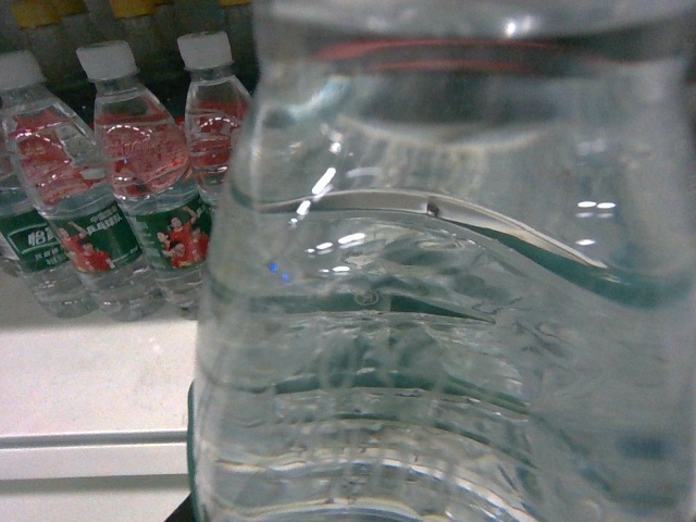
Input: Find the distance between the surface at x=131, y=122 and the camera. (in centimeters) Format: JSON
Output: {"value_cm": 29.2}
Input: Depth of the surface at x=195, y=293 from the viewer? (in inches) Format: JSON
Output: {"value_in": 14.6}
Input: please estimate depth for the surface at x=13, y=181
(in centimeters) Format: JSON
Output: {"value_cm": 32.8}
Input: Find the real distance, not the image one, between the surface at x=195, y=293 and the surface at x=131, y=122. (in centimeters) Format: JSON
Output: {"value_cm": 14.3}
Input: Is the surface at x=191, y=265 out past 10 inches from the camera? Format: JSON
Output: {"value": true}
